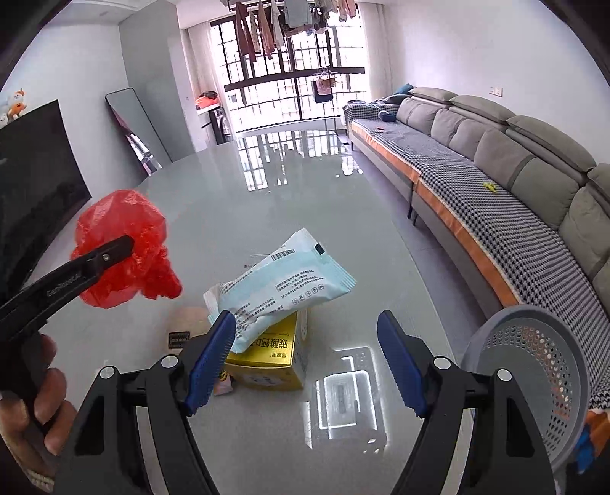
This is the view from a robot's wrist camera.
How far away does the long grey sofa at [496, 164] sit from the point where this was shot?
38.5 inches
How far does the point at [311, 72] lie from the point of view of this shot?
108.5 inches
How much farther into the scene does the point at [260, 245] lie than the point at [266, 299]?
7.2 inches
